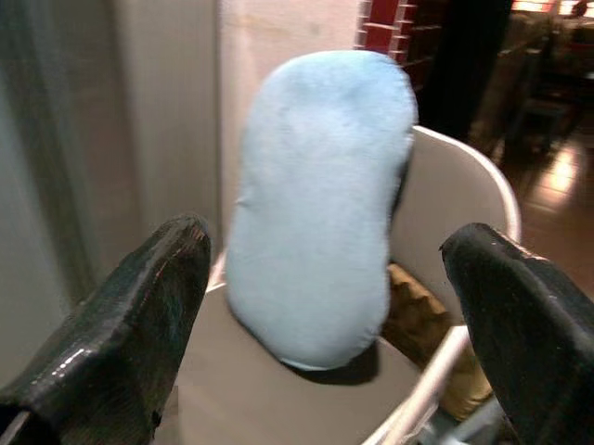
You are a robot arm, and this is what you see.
Seen from the camera, the light blue cushion lies at a depth of 477 mm.
The true length of the light blue cushion, not its pixel size, is 433 mm.
